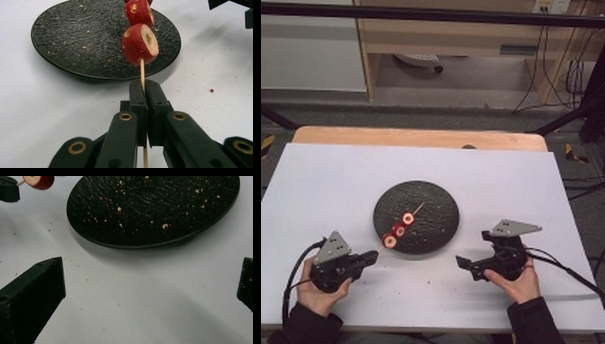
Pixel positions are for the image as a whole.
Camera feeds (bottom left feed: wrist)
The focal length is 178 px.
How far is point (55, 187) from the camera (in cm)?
30.3
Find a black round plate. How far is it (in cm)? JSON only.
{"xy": [157, 200], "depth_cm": 21.1}
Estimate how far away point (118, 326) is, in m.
0.141
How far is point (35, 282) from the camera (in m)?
0.067
